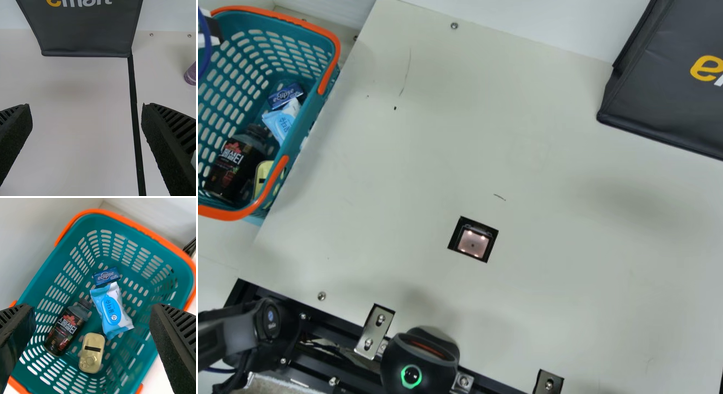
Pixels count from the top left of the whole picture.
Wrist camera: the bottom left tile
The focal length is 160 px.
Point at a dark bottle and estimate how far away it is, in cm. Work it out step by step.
Location: (66, 327)
Opposite edges: (49, 352), (86, 300)
Apparent span = √((86 − 49)² + (352 − 300)²) = 64 px
Actual span ≈ 16.1 cm
Depth = focal length × actual span / apparent span = 160 × 16.1 / 64 = 40.2 cm
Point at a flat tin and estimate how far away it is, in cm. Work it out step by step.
Location: (92, 352)
Opposite edges: (87, 372), (96, 333)
Apparent span = √((96 − 87)² + (372 − 333)²) = 40 px
Actual span ≈ 10.1 cm
Depth = focal length × actual span / apparent span = 160 × 10.1 / 40 = 40.4 cm
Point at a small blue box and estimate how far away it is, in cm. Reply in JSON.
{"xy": [106, 275], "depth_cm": 47.0}
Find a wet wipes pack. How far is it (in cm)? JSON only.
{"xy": [112, 308], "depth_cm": 42.0}
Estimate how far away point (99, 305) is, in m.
0.430
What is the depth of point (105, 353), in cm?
46.0
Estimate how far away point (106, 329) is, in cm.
42.3
